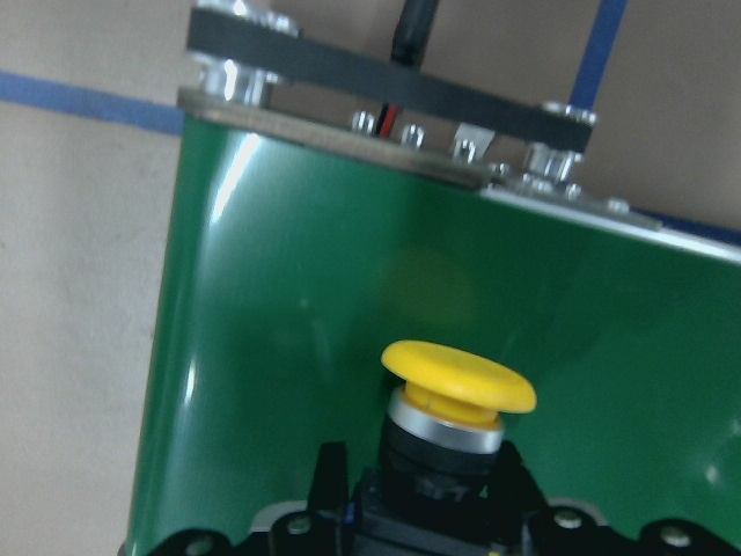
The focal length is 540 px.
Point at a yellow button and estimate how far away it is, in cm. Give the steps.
Location: (459, 387)
Endpoints: (383, 363), (532, 410)
Size in the image = sqrt((532 - 383)^2 + (410 - 363)^2) = 156 px
Physical size ≈ 3.9 cm
Distance = focal length * physical size / size in the image = 540 * 3.9 / 156 = 13.5 cm
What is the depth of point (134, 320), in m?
0.221
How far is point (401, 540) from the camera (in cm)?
10.7
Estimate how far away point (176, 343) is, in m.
0.145
